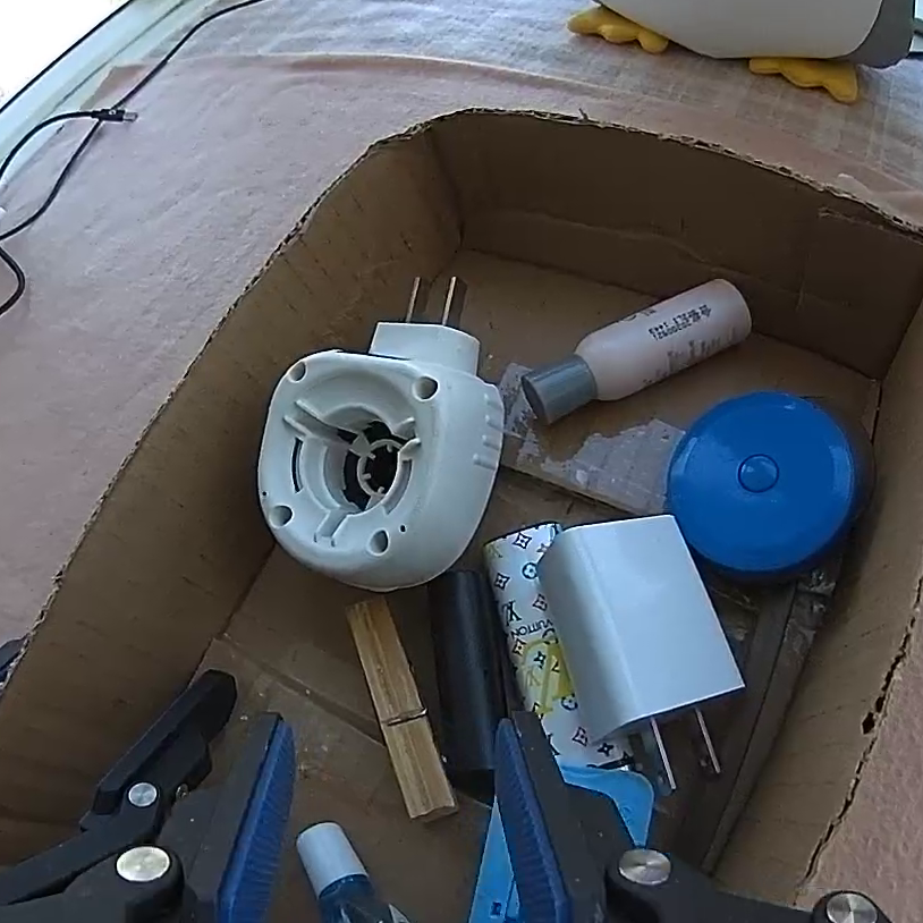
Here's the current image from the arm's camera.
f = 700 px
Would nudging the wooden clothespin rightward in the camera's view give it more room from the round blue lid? no
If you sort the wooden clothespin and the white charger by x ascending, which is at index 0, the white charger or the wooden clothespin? the wooden clothespin
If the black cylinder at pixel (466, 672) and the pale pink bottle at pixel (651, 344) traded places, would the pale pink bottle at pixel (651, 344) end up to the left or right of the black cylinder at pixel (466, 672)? left
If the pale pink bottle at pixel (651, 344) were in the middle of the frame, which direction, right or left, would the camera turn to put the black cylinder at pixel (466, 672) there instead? left
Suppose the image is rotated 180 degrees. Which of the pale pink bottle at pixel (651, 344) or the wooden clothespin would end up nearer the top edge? the wooden clothespin
